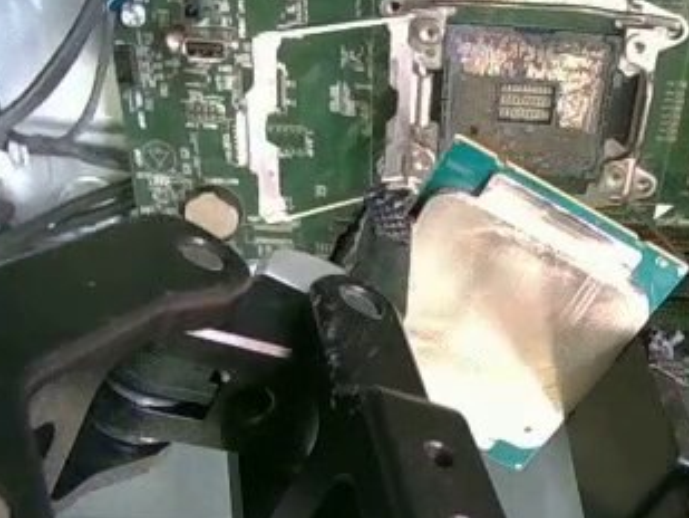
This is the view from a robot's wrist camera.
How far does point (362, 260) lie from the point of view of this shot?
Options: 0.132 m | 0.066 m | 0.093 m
0.132 m
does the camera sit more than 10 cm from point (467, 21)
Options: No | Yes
Yes
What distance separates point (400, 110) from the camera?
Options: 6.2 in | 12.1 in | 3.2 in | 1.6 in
12.1 in
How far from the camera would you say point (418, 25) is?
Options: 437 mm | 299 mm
299 mm
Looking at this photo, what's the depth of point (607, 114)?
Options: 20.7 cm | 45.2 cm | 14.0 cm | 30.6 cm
30.6 cm
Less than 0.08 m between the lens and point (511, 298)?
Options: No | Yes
No
